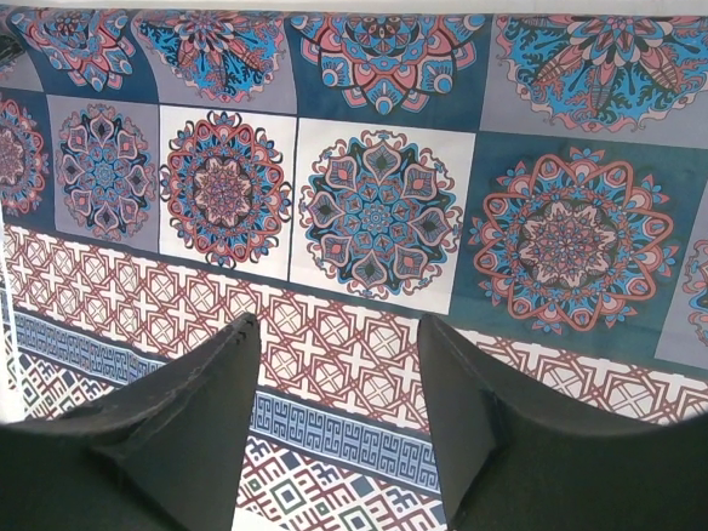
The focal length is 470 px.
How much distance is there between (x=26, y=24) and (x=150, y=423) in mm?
408

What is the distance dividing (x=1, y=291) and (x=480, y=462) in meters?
0.536

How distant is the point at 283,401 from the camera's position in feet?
1.211

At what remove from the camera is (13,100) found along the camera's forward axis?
397 millimetres

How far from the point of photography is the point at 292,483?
0.385m

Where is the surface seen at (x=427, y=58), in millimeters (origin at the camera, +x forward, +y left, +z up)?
(274, -42, 120)

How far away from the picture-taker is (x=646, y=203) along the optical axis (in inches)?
9.98

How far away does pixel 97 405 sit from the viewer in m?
0.077

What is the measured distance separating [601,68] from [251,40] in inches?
8.07

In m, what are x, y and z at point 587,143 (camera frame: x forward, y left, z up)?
(0.257, -0.127, 0.066)

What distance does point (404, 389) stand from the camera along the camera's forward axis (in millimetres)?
329

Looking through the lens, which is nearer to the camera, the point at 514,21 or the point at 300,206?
the point at 514,21

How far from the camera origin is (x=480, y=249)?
0.949ft

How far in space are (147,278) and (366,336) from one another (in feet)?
0.638

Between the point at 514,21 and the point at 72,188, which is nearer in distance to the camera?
the point at 514,21

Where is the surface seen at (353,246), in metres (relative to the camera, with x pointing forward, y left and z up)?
(0.318, 0.001, 0.013)

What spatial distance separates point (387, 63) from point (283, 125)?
81 millimetres

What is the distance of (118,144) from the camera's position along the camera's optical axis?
368 millimetres

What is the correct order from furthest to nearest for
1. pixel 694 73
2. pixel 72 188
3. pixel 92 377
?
pixel 92 377 → pixel 72 188 → pixel 694 73

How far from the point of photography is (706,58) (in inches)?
9.08

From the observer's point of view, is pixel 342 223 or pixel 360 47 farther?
pixel 342 223

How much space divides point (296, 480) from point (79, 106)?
353mm

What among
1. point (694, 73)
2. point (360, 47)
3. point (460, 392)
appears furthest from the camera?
point (360, 47)
